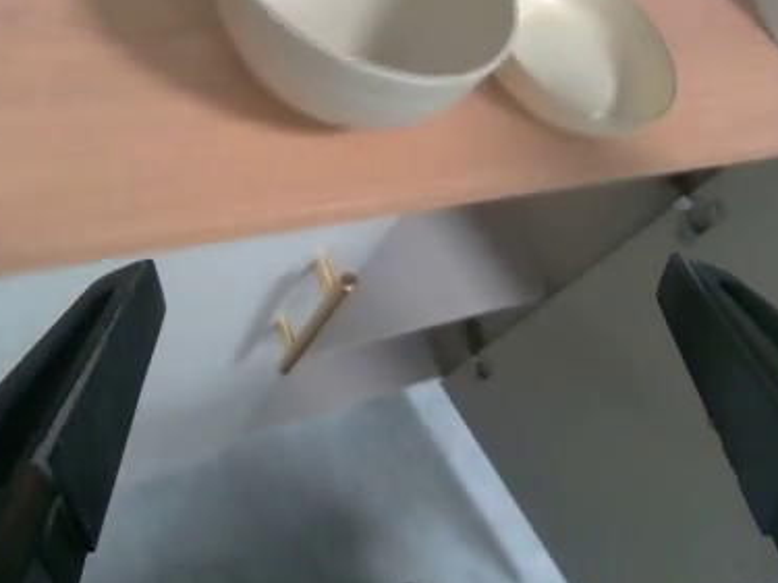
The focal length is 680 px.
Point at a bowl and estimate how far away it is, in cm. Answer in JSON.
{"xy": [364, 9], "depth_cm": 36.1}
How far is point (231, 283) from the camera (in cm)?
36.6
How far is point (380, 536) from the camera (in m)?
1.06
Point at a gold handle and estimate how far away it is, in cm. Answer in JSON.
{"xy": [337, 283], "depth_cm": 40.0}
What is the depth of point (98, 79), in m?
0.28
